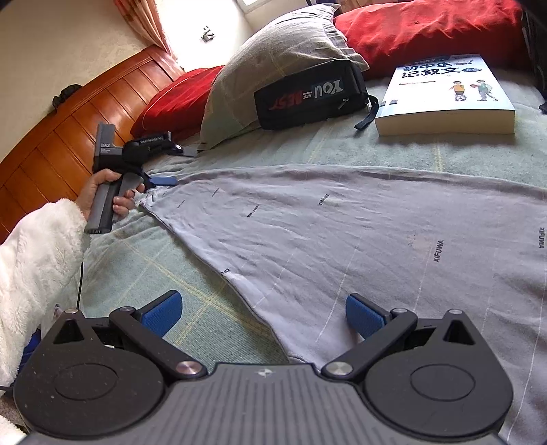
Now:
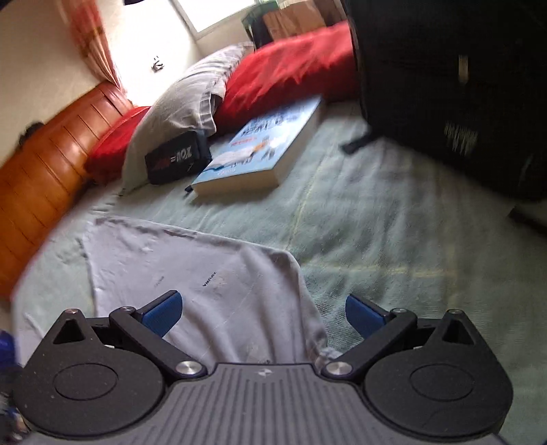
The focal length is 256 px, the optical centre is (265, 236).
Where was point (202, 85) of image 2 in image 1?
[317, 25]
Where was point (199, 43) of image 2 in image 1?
[248, 18]
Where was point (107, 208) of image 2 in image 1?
[178, 167]
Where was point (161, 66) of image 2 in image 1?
[212, 36]
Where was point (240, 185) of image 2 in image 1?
[468, 124]
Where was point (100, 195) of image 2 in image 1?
[159, 157]
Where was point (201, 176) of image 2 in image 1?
[385, 110]
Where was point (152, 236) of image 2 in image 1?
[334, 183]
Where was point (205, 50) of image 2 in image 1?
[256, 24]
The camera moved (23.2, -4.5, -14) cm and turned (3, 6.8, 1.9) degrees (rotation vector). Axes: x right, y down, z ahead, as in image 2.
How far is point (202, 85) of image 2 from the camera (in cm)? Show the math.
Match in image 1: (317, 25)
Lens distortion: too large to triangulate
Depth: about 59.9 cm
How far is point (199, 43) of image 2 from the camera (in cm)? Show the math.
Match in image 1: (248, 18)
Lens distortion: too large to triangulate
Depth: about 200.0 cm
